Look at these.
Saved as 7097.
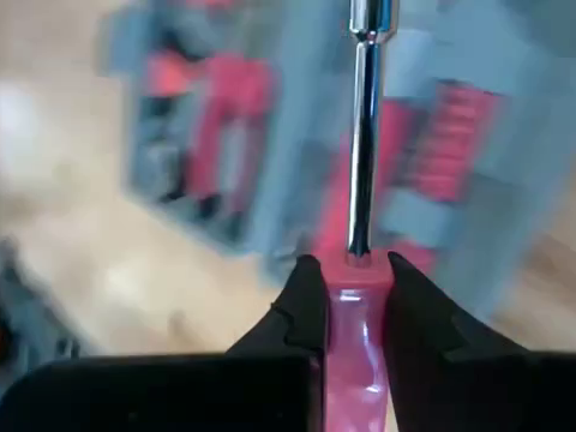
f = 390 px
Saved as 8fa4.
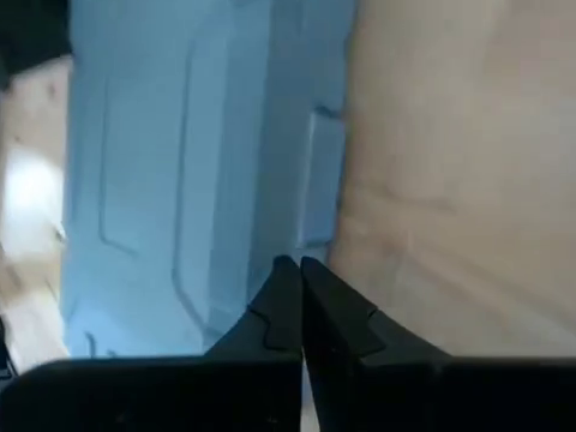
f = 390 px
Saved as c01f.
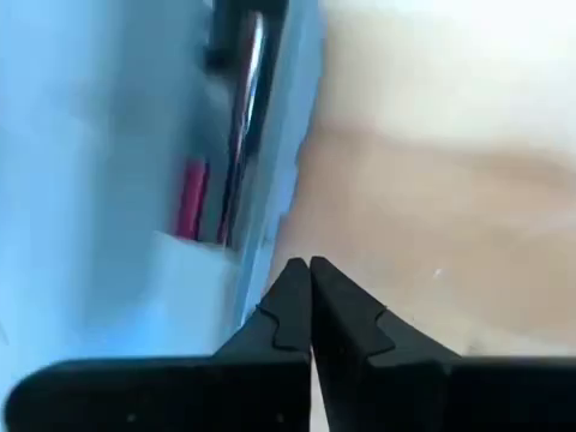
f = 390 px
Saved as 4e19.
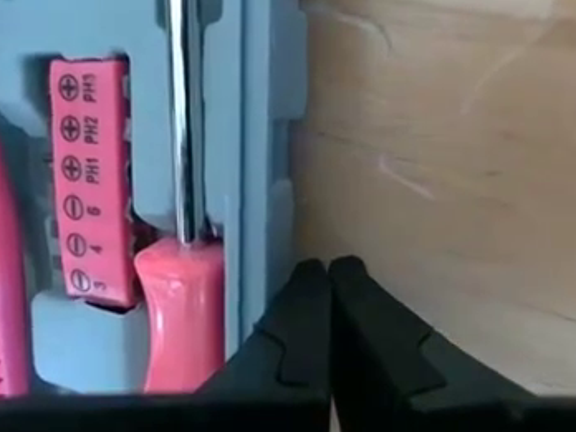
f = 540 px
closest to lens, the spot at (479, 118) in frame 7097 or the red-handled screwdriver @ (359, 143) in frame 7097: The red-handled screwdriver @ (359, 143) in frame 7097
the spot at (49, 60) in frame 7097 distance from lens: 0.378 metres
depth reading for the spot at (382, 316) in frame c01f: 0.072 metres
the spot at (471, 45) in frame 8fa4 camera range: 0.113 metres
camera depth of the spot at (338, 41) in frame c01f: 0.135 metres
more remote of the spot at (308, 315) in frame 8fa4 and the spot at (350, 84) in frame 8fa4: The spot at (350, 84) in frame 8fa4
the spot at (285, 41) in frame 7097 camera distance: 0.202 metres
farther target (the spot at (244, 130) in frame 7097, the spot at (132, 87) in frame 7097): The spot at (132, 87) in frame 7097
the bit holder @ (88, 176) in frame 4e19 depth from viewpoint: 0.101 metres
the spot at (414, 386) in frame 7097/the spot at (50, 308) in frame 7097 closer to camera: The spot at (414, 386) in frame 7097
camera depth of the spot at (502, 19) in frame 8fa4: 0.108 metres
